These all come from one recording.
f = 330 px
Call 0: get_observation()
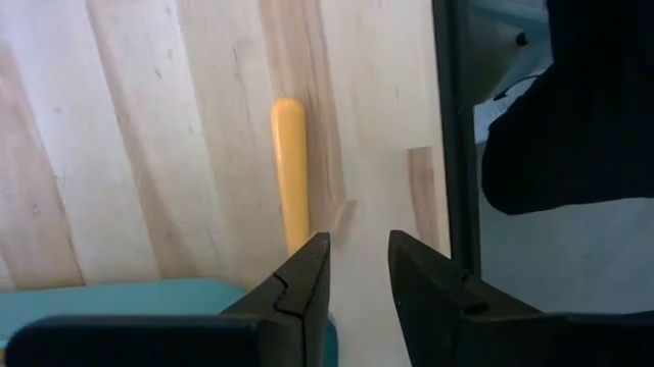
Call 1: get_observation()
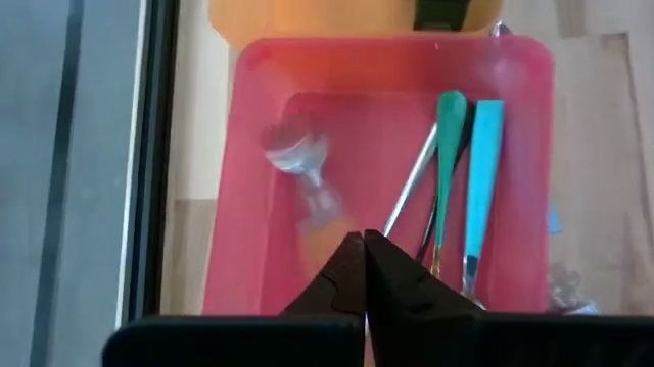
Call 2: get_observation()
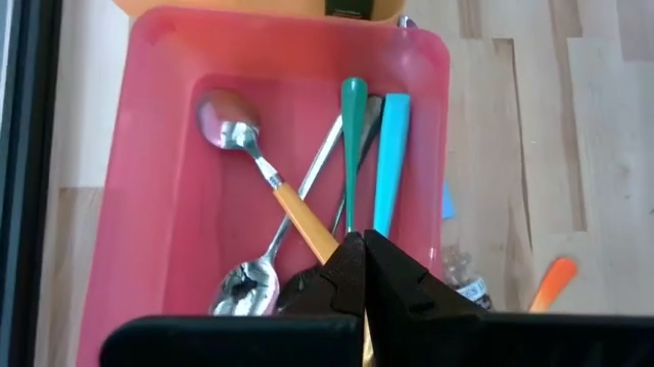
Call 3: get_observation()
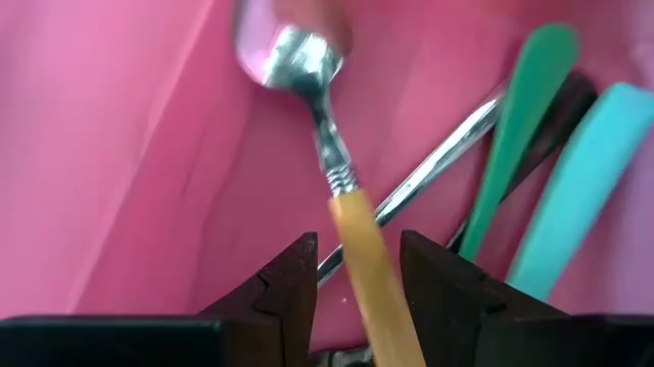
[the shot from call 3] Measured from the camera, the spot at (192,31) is 12 centimeters away.
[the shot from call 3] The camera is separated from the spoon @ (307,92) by 11 centimeters.
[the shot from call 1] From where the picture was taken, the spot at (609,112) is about 23 centimeters away.
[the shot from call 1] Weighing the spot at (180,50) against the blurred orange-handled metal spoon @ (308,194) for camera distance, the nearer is the blurred orange-handled metal spoon @ (308,194).
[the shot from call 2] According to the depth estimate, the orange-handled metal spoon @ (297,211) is 23 centimeters from the camera.
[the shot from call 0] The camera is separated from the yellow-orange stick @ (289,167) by 20 centimeters.
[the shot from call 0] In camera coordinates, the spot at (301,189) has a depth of 20 centimeters.
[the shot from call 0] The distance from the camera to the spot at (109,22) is 18 centimeters.
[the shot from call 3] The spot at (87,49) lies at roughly 12 centimeters from the camera.
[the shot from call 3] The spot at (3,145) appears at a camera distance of 12 centimeters.
